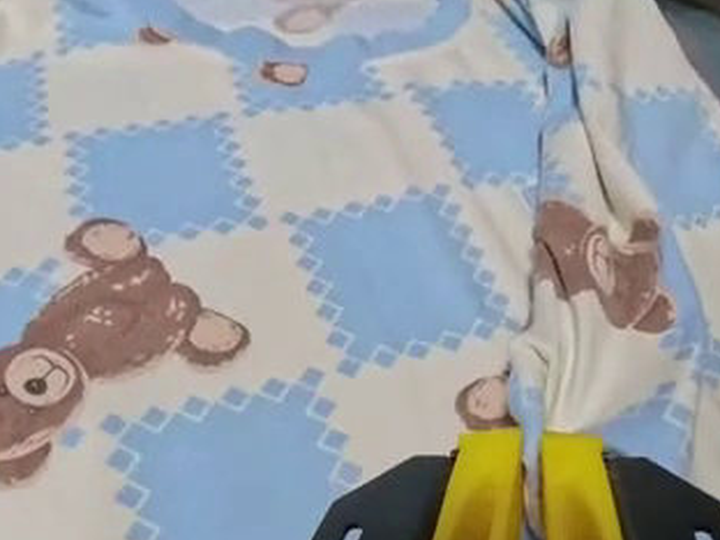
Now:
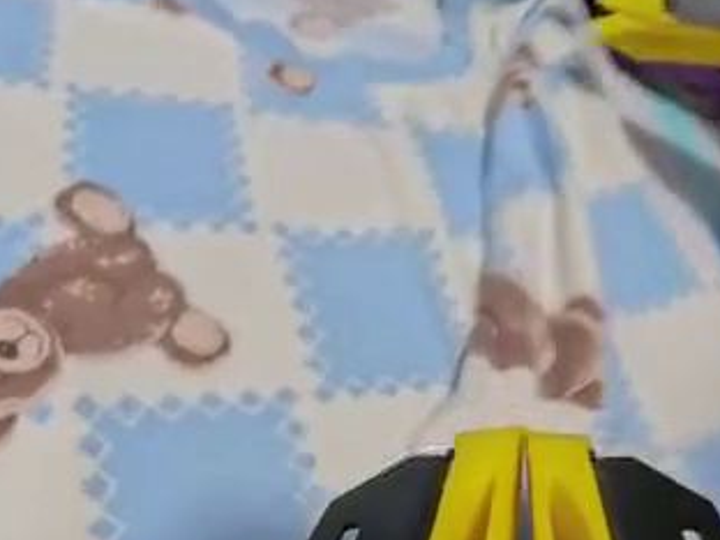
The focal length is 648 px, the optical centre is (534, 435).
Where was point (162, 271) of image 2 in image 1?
[175, 282]
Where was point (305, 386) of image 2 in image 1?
[330, 363]
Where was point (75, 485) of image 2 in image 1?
[109, 498]
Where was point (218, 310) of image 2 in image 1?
[233, 308]
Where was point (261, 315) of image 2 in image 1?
[278, 303]
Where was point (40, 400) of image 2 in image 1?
[70, 426]
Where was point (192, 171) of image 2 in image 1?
[194, 184]
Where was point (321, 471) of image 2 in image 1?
[353, 447]
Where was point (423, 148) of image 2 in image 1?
[430, 109]
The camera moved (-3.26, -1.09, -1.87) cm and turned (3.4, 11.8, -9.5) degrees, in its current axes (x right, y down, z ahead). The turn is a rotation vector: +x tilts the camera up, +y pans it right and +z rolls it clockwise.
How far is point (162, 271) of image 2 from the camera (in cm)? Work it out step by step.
Same point in image 1: (175, 282)
Lens distortion: too large to triangulate
Depth by eye ≈ 21.6 cm
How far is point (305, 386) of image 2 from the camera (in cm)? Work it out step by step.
Same point in image 1: (330, 363)
Lens distortion: too large to triangulate
Depth by eye ≈ 23.3 cm
